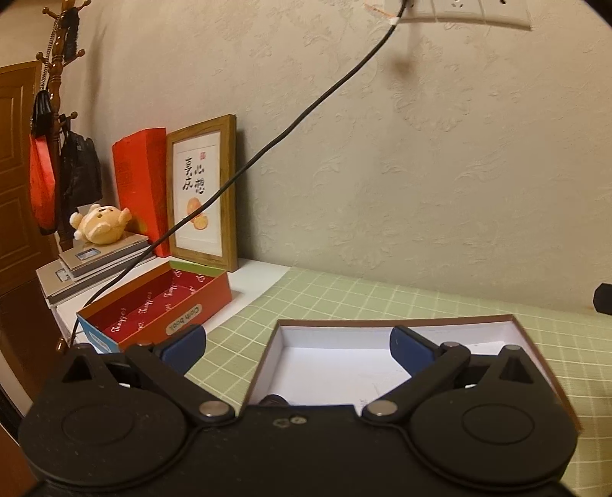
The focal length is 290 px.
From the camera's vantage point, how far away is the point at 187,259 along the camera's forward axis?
2.307 ft

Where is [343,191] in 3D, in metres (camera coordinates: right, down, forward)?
(0.080, -0.127, 0.522)

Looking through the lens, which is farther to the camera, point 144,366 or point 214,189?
point 214,189

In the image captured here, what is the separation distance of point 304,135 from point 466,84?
318 millimetres

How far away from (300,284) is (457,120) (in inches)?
15.96

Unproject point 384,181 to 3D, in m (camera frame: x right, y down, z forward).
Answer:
(0.148, -0.136, 0.475)

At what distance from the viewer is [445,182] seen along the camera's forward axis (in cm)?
42.1

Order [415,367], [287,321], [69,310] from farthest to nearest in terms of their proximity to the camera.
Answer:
1. [69,310]
2. [287,321]
3. [415,367]

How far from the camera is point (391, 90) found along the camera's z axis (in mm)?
405

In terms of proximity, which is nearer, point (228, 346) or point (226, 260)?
point (228, 346)

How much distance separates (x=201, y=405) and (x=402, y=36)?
0.542 m

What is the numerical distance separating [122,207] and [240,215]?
0.451 metres

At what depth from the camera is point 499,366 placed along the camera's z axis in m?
0.071

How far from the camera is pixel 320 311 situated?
44.9 cm

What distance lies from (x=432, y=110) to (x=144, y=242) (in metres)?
0.763

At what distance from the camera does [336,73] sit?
436mm

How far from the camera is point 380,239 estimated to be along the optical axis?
519 millimetres

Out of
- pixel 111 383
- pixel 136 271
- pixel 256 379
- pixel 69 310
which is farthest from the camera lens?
pixel 136 271

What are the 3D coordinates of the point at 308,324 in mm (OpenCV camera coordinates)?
(11, 84, 364)

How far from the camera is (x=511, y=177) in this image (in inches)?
14.00

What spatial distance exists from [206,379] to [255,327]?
0.122m

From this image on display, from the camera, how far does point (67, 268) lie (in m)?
0.582

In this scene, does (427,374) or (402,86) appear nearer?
(427,374)
